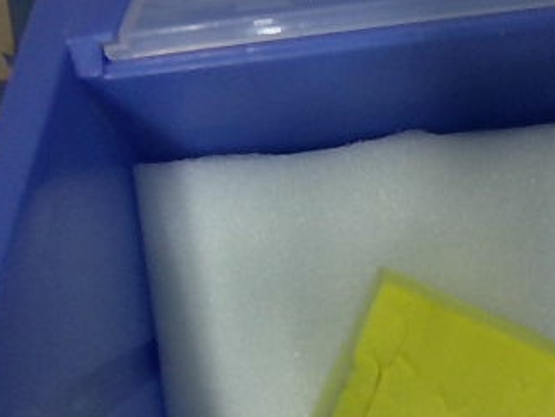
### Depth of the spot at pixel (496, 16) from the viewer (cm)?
19.7 cm

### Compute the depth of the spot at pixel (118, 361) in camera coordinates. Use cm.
21.3 cm

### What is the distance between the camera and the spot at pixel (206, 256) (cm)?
24.3 cm

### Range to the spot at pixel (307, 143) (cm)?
24.3 cm

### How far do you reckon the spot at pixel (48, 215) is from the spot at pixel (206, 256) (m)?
0.067 m

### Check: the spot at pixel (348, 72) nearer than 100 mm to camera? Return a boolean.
false

